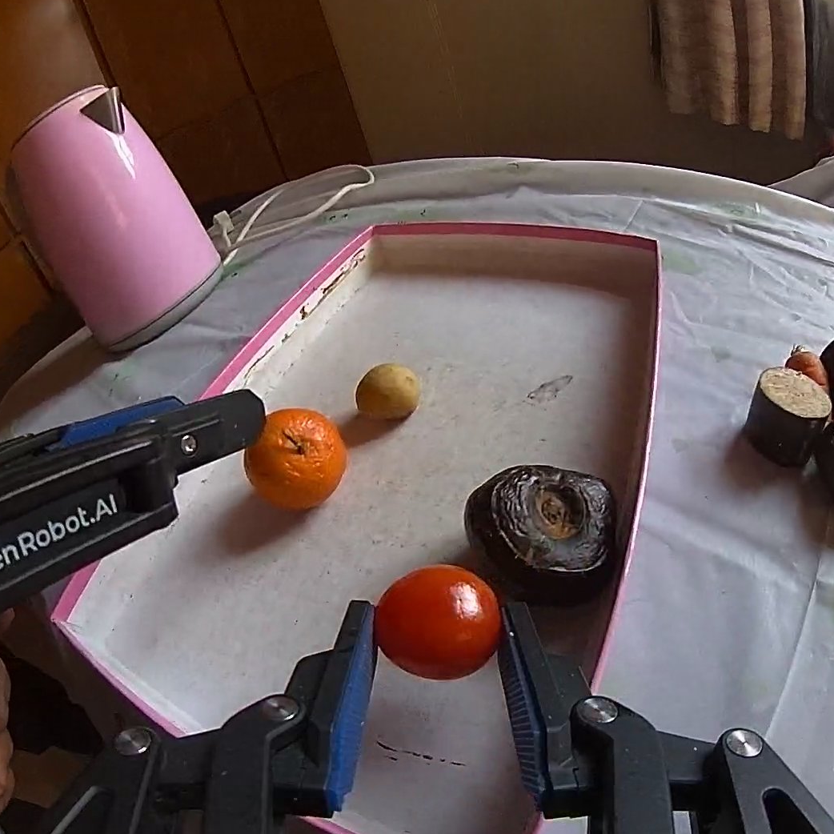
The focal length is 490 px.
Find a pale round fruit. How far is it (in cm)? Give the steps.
Location: (386, 391)
Edge pixels: (355, 390), (420, 390)
Apparent size = 420 - 355 = 65 px
Real size ~ 2.7 cm
Distance from the camera = focal length * real size / apparent size = 490 * 2.7 / 65 = 20.4 cm
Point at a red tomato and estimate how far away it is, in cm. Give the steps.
Location: (439, 615)
Edge pixels: (374, 621), (499, 621)
Apparent size = 499 - 374 = 125 px
Real size ~ 3.0 cm
Distance from the camera = focal length * real size / apparent size = 490 * 3.0 / 125 = 11.8 cm
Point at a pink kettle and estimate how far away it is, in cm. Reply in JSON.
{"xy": [115, 228], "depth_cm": 29.5}
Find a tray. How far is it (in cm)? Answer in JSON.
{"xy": [528, 333], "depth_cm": 23.9}
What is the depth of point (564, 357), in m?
0.22
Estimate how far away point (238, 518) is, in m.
0.20
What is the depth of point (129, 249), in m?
0.31
